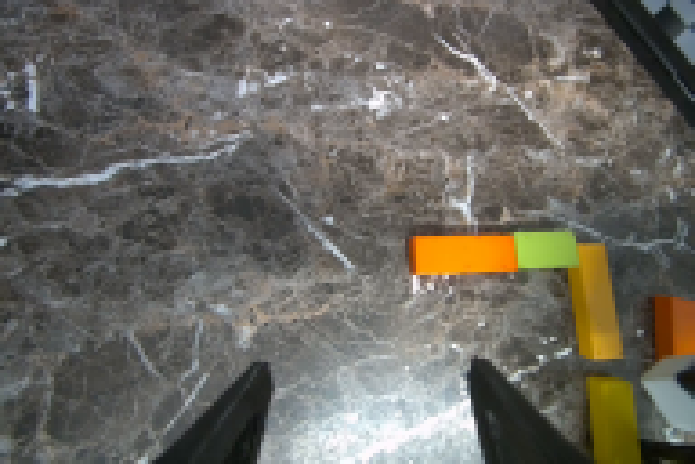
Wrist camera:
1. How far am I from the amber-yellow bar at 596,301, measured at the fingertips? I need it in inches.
9.2 inches.
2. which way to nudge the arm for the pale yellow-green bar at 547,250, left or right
Right.
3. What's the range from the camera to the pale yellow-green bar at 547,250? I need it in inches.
8.8 inches.
